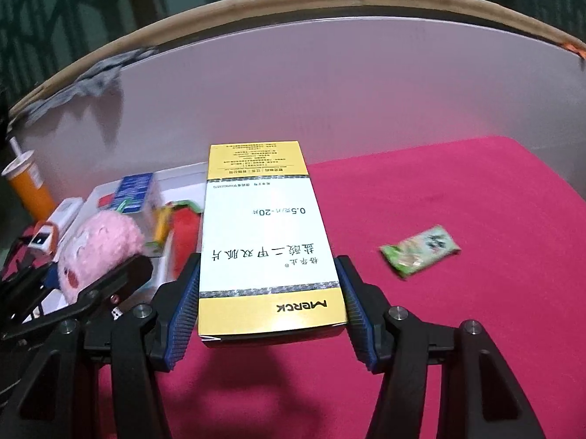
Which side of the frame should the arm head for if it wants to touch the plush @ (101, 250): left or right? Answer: Left.
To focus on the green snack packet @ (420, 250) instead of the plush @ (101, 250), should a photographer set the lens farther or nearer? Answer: Farther.
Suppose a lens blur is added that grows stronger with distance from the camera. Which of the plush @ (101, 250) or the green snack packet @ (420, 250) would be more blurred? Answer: The green snack packet.
